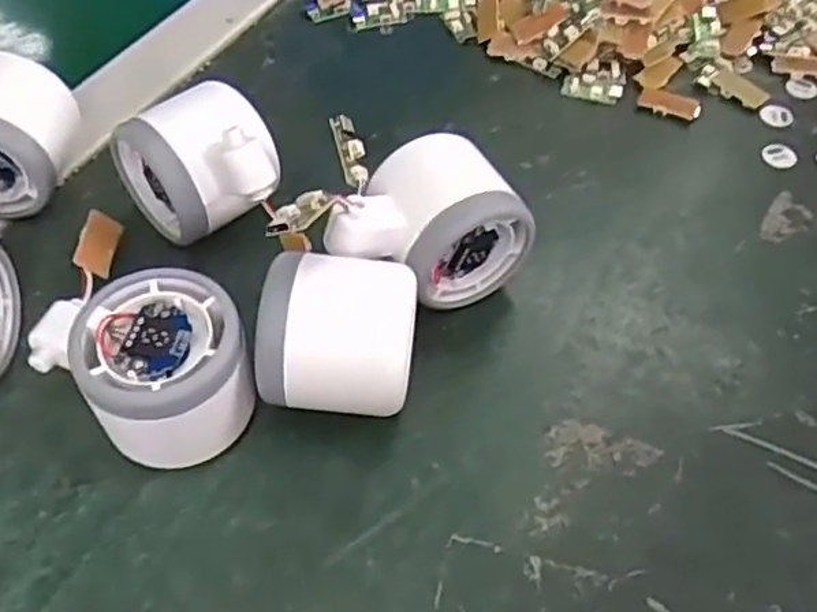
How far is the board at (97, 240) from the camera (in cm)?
34.2
